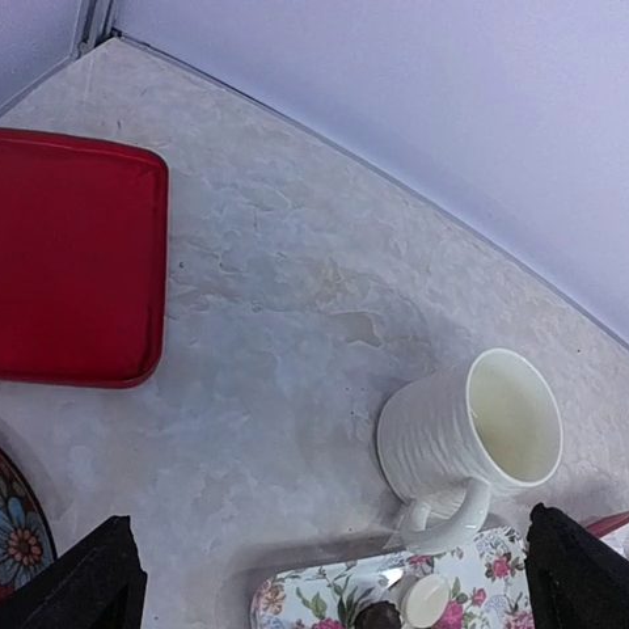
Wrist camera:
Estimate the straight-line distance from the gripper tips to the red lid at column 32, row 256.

0.251 m

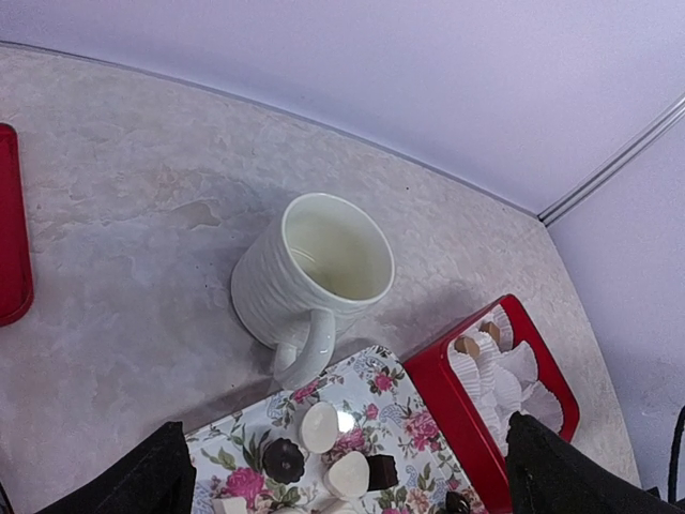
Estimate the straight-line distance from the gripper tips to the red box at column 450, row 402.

0.222 m

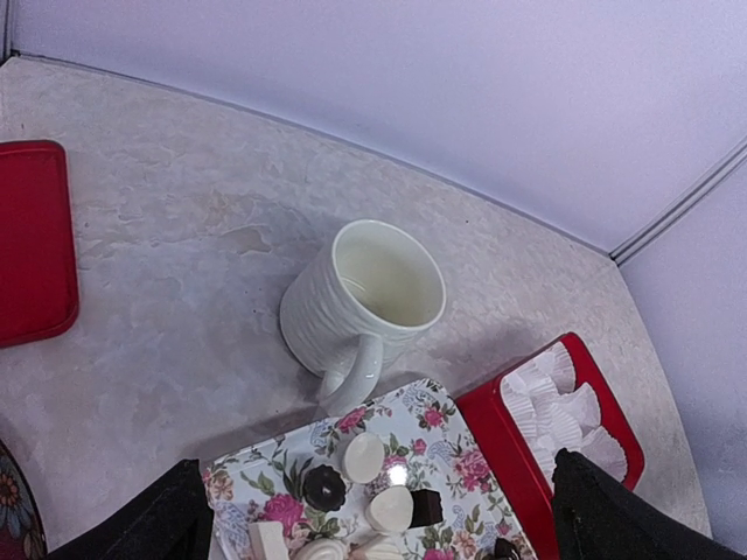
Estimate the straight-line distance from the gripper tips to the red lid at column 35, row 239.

0.290 m

